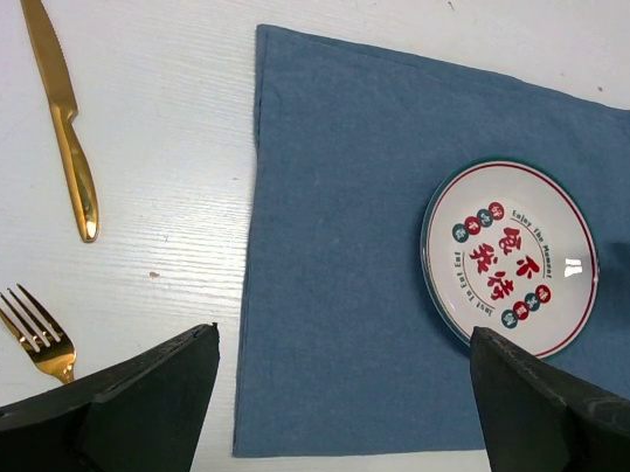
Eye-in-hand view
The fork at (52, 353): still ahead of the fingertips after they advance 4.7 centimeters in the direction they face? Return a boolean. true
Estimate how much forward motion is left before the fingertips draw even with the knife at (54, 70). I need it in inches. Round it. 10 inches
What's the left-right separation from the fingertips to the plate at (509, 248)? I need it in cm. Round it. 15 centimeters right
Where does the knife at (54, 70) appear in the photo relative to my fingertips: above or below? above
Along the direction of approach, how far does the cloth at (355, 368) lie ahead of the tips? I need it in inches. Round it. 4 inches
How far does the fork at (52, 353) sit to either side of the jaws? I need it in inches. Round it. 8 inches left
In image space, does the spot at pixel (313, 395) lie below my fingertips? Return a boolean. true
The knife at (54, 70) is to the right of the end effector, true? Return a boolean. false
